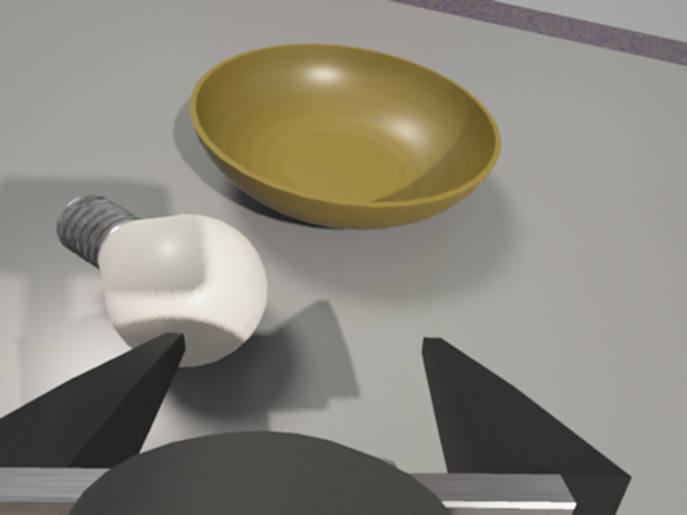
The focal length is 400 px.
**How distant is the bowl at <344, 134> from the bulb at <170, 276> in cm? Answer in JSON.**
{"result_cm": 19.0}

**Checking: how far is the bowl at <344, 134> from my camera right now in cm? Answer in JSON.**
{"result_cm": 28.2}

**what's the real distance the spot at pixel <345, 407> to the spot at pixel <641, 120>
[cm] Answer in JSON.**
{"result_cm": 39.1}

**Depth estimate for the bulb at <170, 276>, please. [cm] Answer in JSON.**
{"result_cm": 12.5}

